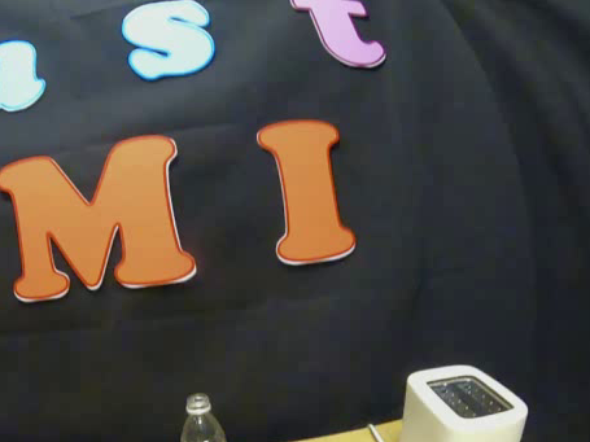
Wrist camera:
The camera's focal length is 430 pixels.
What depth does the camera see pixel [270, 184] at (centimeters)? Around 74.8 cm
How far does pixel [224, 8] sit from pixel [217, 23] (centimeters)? Around 6.0 cm
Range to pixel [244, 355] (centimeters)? Around 69.6 cm
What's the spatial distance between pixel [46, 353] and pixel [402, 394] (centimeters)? Around 70.2 cm
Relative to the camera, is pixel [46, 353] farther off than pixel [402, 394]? No
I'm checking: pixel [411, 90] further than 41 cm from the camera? Yes
